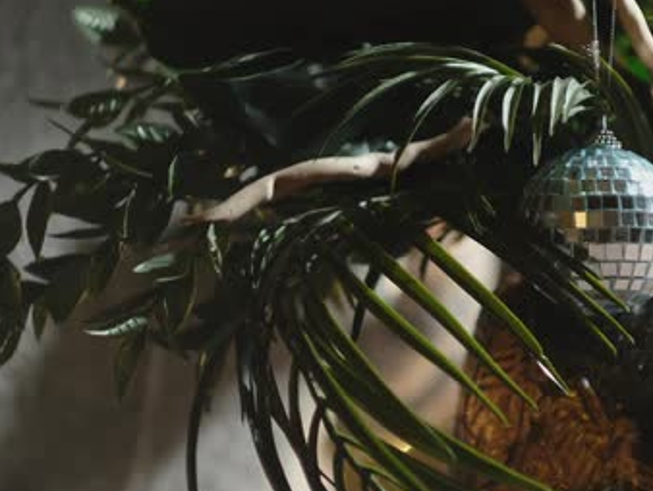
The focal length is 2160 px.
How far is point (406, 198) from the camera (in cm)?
108.4
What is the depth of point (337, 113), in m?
1.122
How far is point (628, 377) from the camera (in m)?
1.091
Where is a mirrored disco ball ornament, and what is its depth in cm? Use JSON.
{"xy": [609, 215], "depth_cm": 105.1}
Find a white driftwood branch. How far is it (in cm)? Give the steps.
Position in the image: (333, 173)
Opposite edges: (186, 217), (470, 134)
Size in pixels = √((470 − 186)² + (217 − 134)²) = 296 px
Actual size ≈ 14.2 cm
Depth = focal length × actual size / size in pixels = 2160 × 14.2 / 296 = 103.6 cm
